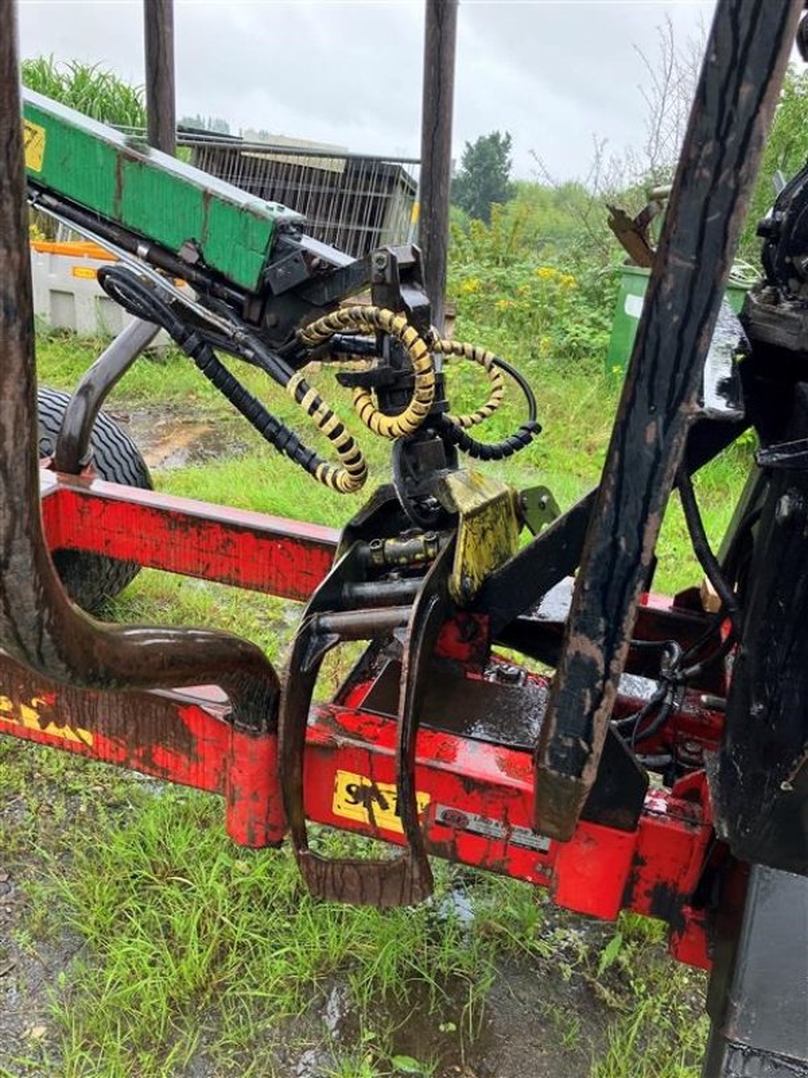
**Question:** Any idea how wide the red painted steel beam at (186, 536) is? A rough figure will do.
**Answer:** 0.2 m wide.

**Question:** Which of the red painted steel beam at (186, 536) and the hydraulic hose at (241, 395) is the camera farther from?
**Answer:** The red painted steel beam, by depth.

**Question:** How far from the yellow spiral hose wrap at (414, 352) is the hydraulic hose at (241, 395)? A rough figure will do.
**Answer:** About 0.4 m apart.

